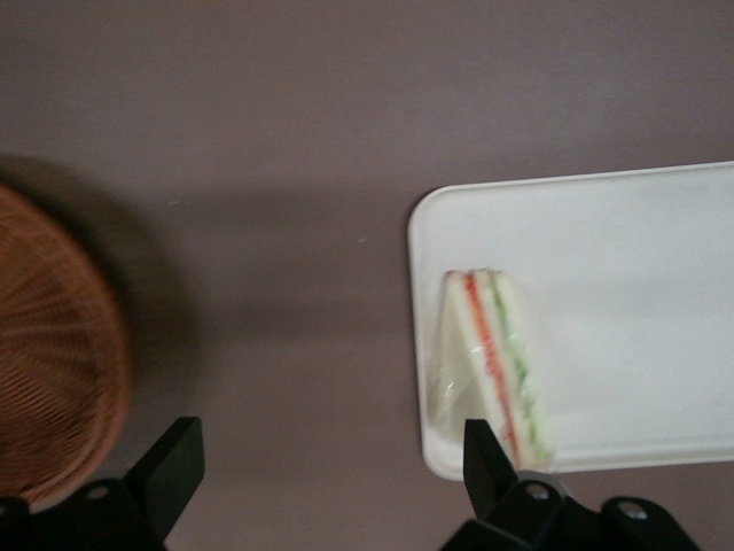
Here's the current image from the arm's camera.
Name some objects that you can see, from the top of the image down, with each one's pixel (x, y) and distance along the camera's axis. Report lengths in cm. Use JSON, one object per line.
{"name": "white plastic tray", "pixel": [625, 281], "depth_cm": 36.4}
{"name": "brown wicker basket", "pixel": [65, 369], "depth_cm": 37.6}
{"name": "wrapped sandwich", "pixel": [483, 372], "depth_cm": 32.8}

